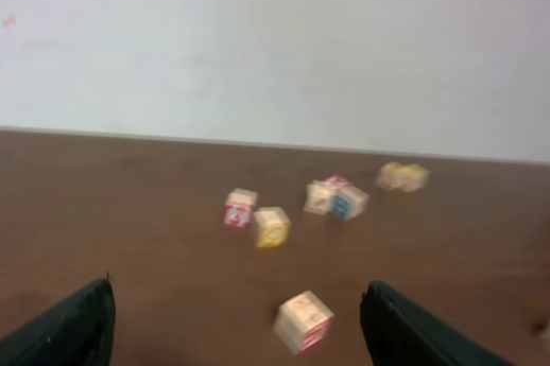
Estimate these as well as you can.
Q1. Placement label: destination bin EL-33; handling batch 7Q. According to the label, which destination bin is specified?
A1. Bin EL-33

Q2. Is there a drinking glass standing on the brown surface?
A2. No, there is no drinking glass on the brown surface.

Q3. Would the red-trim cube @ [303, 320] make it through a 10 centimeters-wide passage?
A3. Yes.

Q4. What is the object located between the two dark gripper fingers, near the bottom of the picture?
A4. It is a small pale block with a reddish side.

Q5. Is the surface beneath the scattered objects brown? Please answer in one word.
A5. Yes

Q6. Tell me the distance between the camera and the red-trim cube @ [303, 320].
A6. Around 27.4 centimeters.

